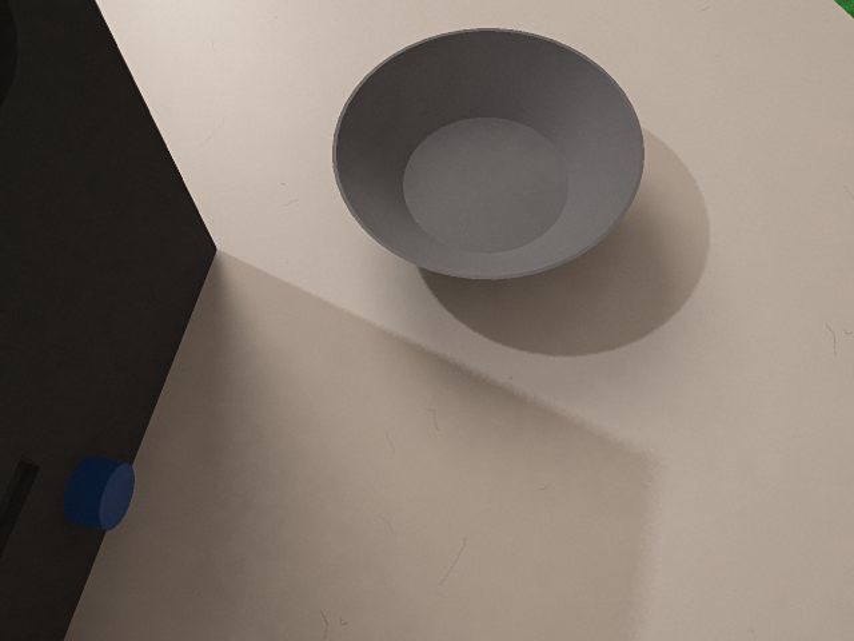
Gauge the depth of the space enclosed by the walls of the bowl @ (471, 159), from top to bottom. Around 19 mm.
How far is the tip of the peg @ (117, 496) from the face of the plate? Around 9 mm.
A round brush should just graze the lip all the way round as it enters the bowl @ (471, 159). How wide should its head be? Around 87 mm.
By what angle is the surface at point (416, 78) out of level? Around 47 deg.
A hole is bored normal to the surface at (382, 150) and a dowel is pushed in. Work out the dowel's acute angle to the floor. Around 46 deg.
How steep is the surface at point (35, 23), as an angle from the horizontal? Around 90 deg.
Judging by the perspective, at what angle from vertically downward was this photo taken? Around 27 deg.
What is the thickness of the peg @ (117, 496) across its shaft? Around 16 mm.
